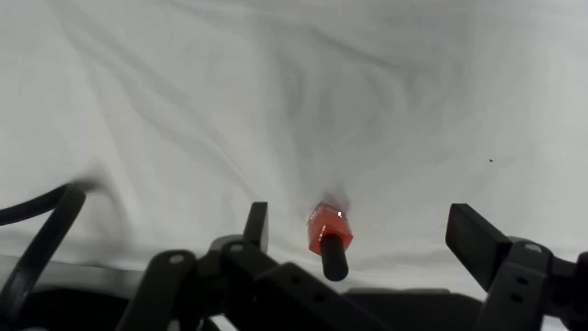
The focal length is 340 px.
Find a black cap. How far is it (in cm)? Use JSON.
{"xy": [336, 269], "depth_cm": 22.3}
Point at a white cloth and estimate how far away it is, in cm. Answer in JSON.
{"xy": [219, 105], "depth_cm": 27.2}
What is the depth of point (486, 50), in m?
0.26
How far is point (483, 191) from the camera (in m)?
0.30
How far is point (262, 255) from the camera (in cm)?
11.2
